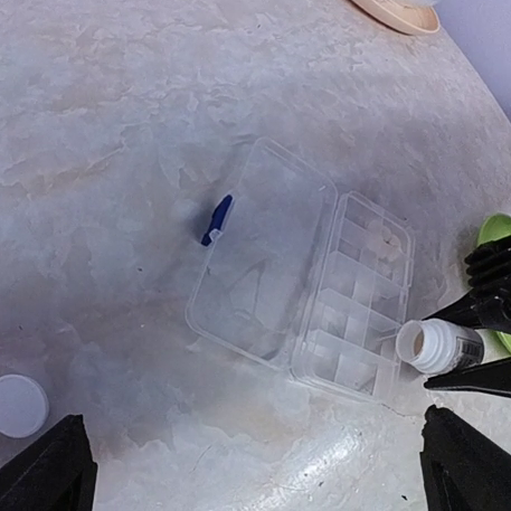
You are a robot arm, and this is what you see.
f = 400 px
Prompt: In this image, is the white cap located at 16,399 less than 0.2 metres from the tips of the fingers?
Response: yes

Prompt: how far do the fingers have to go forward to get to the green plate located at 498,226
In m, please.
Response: 0.249 metres

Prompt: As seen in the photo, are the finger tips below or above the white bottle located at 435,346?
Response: below

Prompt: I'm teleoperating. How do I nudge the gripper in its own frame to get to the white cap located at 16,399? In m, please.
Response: left by 0.103 metres, down by 0.036 metres and forward by 0.035 metres

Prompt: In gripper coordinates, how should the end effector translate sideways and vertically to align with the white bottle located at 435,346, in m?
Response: right by 0.101 metres and down by 0.052 metres

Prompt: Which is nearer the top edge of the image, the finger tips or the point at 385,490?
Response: the finger tips

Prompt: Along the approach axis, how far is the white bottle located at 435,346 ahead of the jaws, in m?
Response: 0.091 metres

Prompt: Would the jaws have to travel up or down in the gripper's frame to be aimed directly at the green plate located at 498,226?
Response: down

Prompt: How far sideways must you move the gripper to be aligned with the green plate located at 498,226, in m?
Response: right by 0.244 metres

